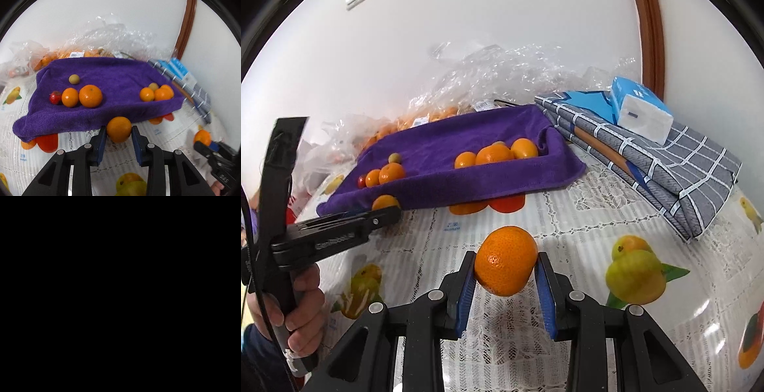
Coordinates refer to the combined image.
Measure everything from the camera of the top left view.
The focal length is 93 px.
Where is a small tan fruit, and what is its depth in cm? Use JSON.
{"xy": [74, 79], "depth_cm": 18.4}
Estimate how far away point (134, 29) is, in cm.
35.6
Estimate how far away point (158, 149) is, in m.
0.07
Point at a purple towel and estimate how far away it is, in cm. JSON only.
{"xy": [105, 72], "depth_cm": 26.0}
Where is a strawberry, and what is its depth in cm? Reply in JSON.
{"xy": [55, 97], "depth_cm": 12.9}
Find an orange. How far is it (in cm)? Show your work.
Position in the image: (119, 129)
Endpoints: (109, 137), (130, 121)
Size in pixels = √((130 - 109)² + (137 - 121)²) = 26 px
True size ≈ 3.3 cm
Distance = focal length · true size / size in pixels = 93 · 3.3 / 26 = 11.8 cm
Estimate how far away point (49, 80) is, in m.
0.16
